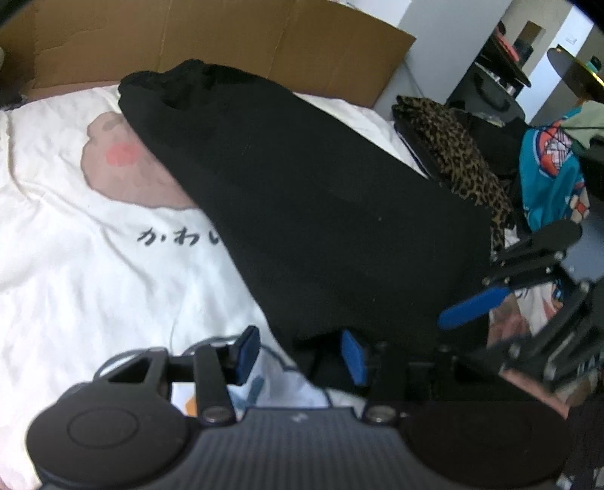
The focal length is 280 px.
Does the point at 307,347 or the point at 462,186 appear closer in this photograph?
the point at 307,347

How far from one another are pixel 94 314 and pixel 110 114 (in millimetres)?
270

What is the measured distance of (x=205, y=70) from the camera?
1.021ft

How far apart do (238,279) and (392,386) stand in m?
0.153

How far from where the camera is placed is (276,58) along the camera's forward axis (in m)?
0.417

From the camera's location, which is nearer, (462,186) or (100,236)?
(100,236)

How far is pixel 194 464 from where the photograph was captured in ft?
0.131

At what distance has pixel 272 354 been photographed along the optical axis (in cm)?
17.9

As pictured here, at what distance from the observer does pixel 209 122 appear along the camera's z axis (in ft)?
0.893

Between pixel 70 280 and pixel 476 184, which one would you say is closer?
pixel 70 280

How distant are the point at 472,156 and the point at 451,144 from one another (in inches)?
2.10

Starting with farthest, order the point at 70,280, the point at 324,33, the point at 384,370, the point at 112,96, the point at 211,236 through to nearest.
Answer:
1. the point at 324,33
2. the point at 112,96
3. the point at 211,236
4. the point at 70,280
5. the point at 384,370

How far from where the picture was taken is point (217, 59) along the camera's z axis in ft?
1.275

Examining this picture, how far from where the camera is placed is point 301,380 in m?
0.175

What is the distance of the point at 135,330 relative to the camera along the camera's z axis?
0.508 ft

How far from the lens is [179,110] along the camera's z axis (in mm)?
259

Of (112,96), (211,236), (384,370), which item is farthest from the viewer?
(112,96)

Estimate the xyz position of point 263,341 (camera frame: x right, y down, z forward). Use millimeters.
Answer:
(-23, 53, 181)

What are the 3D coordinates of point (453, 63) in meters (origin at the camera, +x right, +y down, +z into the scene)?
(0.364, -0.467, 0.448)

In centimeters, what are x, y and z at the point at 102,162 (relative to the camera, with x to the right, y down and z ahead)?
(-19.6, -10.1, 21.6)

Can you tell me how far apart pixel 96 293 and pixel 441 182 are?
487 mm

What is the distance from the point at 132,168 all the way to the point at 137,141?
48 mm

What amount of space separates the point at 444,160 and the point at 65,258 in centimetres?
52.1
